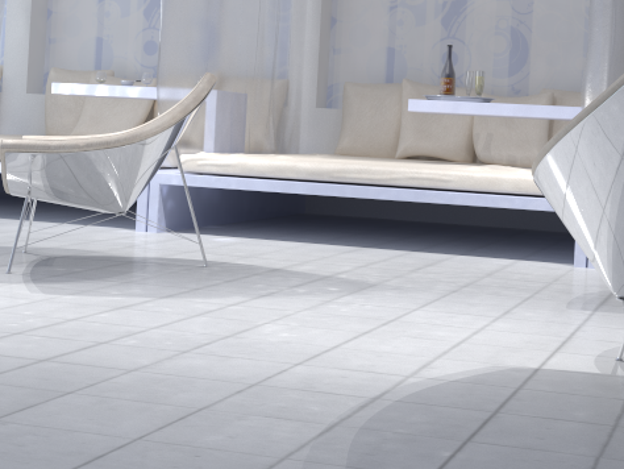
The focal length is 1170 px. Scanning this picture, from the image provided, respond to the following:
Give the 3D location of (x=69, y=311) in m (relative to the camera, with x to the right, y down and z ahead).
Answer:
(-0.69, 0.22, 3.48)

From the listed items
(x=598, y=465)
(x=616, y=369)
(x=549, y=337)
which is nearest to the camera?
(x=598, y=465)

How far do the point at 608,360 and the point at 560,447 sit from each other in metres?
0.92

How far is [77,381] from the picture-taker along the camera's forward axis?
2581 millimetres

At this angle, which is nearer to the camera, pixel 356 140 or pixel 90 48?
pixel 356 140

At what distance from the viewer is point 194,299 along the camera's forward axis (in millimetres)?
3797

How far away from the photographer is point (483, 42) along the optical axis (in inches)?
297

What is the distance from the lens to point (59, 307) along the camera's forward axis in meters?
3.55

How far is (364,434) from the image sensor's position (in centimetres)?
221

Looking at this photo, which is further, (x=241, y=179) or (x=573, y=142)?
(x=241, y=179)

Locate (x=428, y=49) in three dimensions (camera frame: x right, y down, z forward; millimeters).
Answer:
(770, -1227, 7673)

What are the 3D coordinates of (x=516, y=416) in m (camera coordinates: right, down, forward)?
(0.41, 0.37, 2.37)

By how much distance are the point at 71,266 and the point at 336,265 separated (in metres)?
1.06

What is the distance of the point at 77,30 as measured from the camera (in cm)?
861

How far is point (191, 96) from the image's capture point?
445 cm

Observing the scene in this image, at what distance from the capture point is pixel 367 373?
2.75 m

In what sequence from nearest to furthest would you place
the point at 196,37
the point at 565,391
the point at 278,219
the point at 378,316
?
the point at 565,391 < the point at 378,316 < the point at 196,37 < the point at 278,219

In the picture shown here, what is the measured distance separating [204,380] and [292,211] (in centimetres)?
502

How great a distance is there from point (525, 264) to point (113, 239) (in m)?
1.91

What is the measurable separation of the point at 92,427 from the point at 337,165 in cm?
353

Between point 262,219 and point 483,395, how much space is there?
4.65m

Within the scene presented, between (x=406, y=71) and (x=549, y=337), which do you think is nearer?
(x=549, y=337)

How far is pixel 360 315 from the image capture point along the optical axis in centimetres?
360
